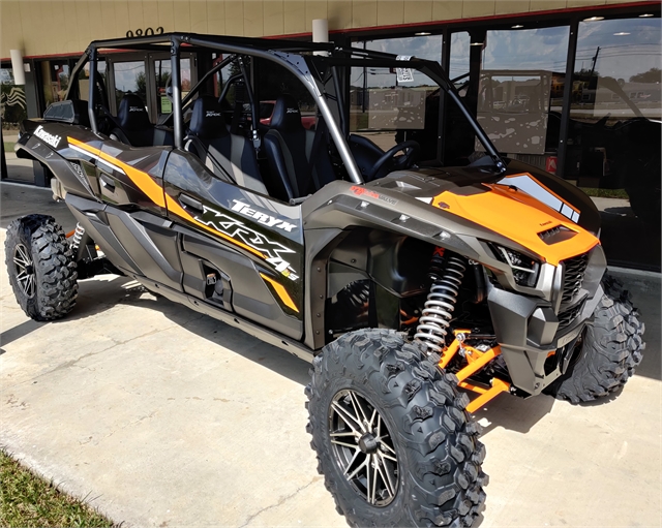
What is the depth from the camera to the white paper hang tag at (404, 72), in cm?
352.1
